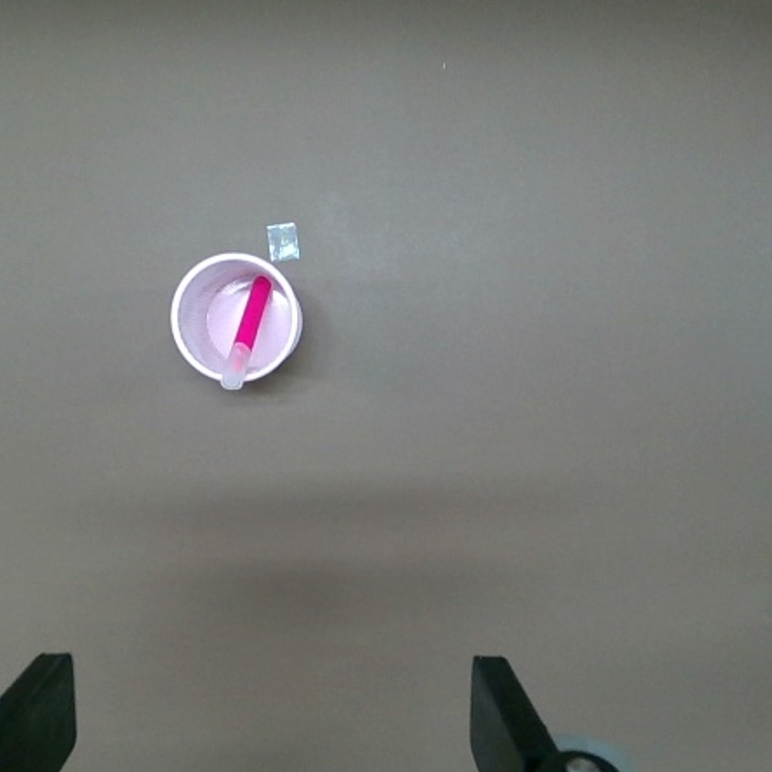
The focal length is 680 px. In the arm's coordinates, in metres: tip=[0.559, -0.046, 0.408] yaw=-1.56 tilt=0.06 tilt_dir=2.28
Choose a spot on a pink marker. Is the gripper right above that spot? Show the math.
Pink marker: at (233, 374)
Where the gripper would land: (328, 428)
Offset right in the picture ≈ -0.061 m
Offset up in the picture ≈ 0.053 m
Picture right, in the arm's axes = (cos(yaw), sin(yaw)) = (cos(-1.56), sin(-1.56)) = (0.011, -1.000)
Picture up, in the arm's axes = (-sin(yaw), cos(yaw)) = (1.000, 0.011)
Move = offset right × picture right + offset up × picture up = -0.061 × (0.011, -1.000) + 0.053 × (1.000, 0.011) = (0.052, 0.062) m
Goal = tip + move = (0.559, -0.046) + (0.052, 0.062) = (0.611, 0.016) m
Length of the move = √(0.052² + 0.062²) = 0.081 m
Lined up (within 0.02 m)? 0.081 ≥ 0.02, so no
